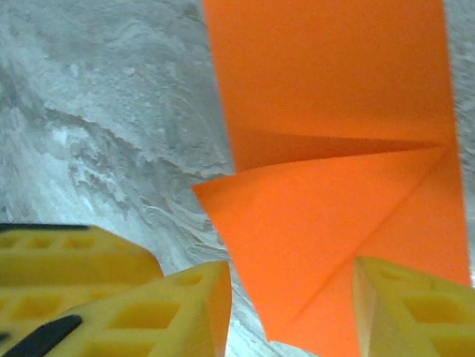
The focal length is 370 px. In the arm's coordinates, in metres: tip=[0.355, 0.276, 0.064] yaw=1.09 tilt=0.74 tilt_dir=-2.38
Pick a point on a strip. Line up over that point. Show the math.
Strip: at (333, 100)
Where the gripper would land: (378, 215)
Offset right in the image ≈ -0.018 m
Offset up in the image ≈ 0.039 m
Image right, in the arm's axes = (cos(yaw), sin(yaw)) = (cos(1.09), sin(1.09)) = (0.462, 0.887)
Image up, in the arm's axes = (-sin(yaw), cos(yaw)) = (-0.887, 0.462)
Move = offset right * image right + offset up * image up = -0.018 * (0.462, 0.887) + 0.039 * (-0.887, 0.462) = (-0.043, 0.002) m
Goal = tip + move = (0.355, 0.276) + (-0.043, 0.002) = (0.312, 0.278) m
Length of the move = sqrt((-0.043)^2 + 0.002^2) = 0.043 m
Lined up before moving (within 0.02 m)? 0.043 >= 0.02, so no
